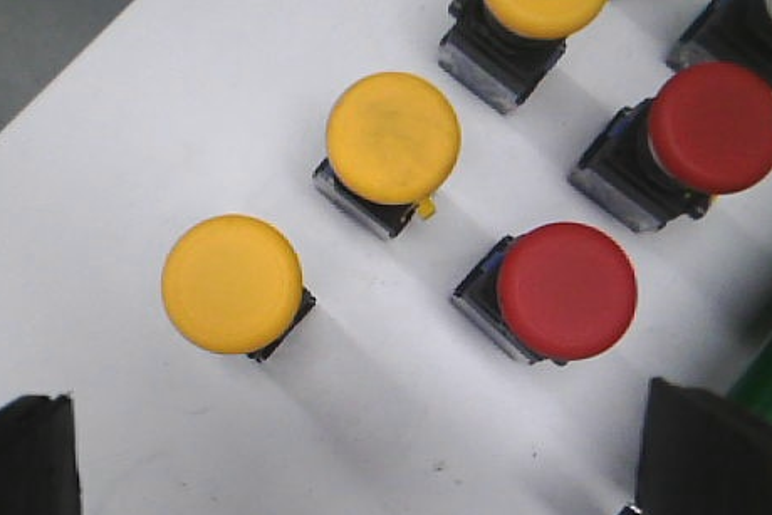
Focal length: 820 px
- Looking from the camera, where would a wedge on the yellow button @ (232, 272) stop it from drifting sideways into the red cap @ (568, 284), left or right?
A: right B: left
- A: right
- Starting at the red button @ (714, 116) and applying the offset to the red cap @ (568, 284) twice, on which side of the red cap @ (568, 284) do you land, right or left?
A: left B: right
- A: left
